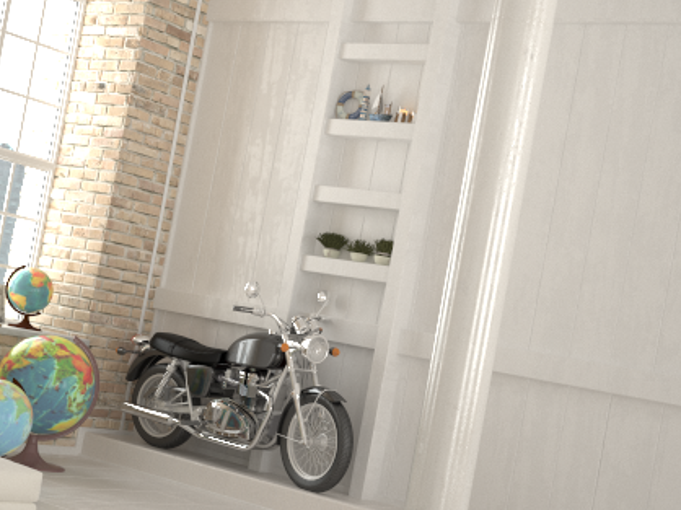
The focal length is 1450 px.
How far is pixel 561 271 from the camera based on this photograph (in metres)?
9.09

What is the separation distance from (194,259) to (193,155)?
32.0 inches

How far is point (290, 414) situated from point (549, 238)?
2034 mm

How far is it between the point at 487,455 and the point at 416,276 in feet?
4.26

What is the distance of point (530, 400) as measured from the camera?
909 centimetres

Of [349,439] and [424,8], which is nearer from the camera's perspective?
[349,439]

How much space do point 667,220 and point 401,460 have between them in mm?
2309

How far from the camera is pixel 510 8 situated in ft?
18.5

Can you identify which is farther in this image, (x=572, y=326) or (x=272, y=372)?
(x=272, y=372)

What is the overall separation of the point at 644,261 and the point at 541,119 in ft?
3.84

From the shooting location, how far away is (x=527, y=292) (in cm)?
921

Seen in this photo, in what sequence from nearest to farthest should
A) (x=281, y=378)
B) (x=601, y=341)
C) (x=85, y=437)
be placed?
(x=601, y=341) → (x=281, y=378) → (x=85, y=437)

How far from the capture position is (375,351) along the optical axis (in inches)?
378

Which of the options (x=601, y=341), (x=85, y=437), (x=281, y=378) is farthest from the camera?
(x=85, y=437)

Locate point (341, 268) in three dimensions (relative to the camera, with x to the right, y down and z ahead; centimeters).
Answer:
(0, 9, 991)

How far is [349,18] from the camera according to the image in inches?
404

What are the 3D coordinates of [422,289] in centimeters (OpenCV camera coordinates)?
(53, 23, 965)

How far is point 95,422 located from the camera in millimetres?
10588

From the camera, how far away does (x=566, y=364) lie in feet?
29.2

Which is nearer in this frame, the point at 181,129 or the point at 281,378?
the point at 281,378

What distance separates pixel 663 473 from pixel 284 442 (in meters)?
2.47

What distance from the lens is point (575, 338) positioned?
8.97 metres

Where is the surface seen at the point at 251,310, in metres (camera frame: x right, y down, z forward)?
(-0.59, 0.36, 9.54)
